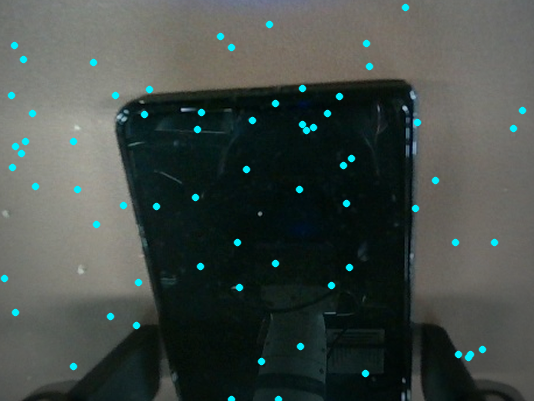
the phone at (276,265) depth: 4.7 inches.
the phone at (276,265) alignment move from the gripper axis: Left 0.1 inches; up 1.6 inches.
